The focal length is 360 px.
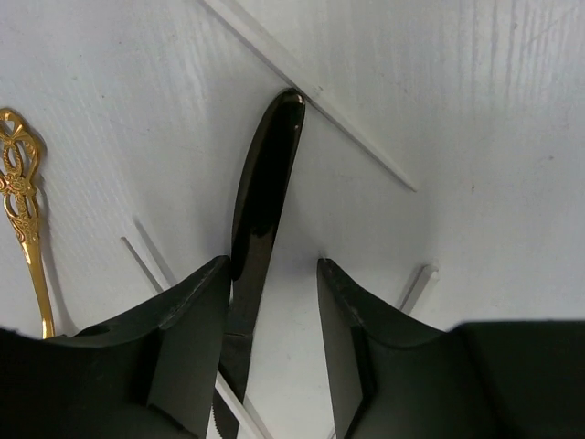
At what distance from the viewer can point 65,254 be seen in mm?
154

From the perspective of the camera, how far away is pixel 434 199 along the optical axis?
0.430 feet

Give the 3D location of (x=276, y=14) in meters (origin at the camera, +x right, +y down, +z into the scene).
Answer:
(-0.004, -0.061, 0.103)

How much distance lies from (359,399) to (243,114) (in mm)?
91

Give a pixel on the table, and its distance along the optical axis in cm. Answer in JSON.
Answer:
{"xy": [475, 91], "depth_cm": 11.1}

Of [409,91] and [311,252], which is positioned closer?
[409,91]

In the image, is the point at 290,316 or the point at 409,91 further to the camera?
the point at 290,316

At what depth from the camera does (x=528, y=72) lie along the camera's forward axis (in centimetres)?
10.7

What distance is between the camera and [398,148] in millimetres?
122

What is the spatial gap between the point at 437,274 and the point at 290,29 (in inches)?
4.29

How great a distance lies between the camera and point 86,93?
0.386 ft

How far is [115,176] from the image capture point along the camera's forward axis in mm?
133

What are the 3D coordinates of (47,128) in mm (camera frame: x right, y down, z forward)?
(-85, -34, 125)

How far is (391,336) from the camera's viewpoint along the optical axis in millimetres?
70

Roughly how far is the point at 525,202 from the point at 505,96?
41 mm

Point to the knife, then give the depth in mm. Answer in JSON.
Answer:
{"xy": [265, 183], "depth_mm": 126}

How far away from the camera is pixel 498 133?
0.384 feet

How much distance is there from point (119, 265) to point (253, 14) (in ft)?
0.375

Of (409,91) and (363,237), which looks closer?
(409,91)
